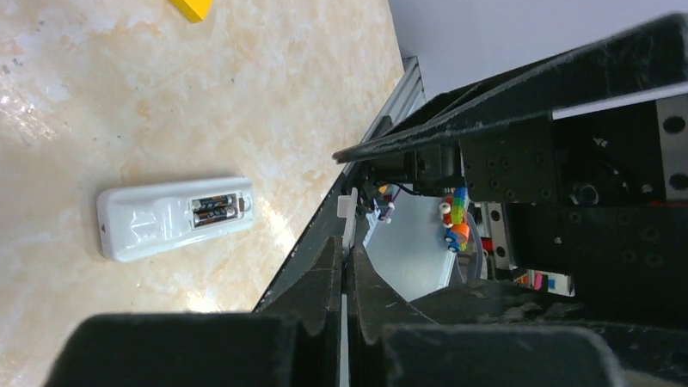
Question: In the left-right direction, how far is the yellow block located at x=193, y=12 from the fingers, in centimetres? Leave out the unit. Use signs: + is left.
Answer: +11.7

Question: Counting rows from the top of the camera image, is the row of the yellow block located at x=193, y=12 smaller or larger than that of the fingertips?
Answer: smaller

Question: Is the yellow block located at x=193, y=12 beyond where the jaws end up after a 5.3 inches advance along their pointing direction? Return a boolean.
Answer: true

